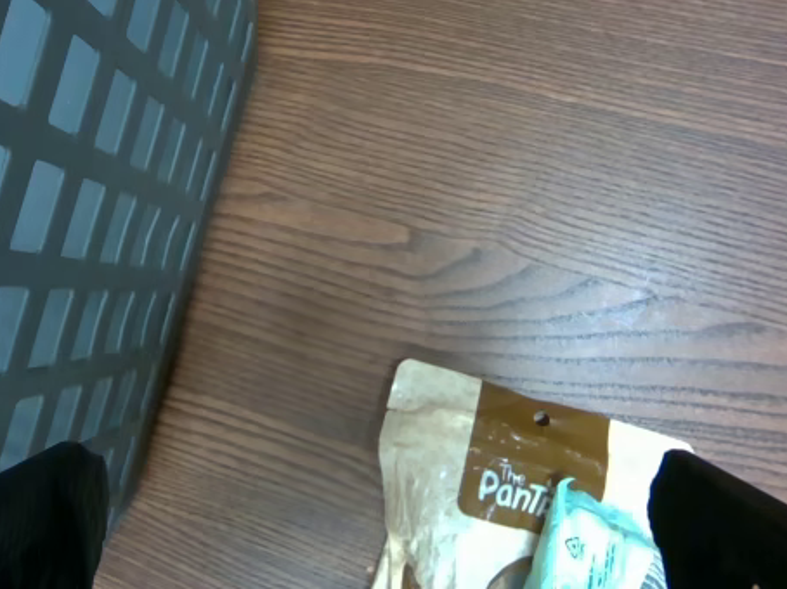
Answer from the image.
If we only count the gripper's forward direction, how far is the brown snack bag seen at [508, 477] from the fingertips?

12.6 cm

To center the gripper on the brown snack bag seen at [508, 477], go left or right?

right

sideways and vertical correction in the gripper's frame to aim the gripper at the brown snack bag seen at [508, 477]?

6.5 cm to the right, 12.8 cm down

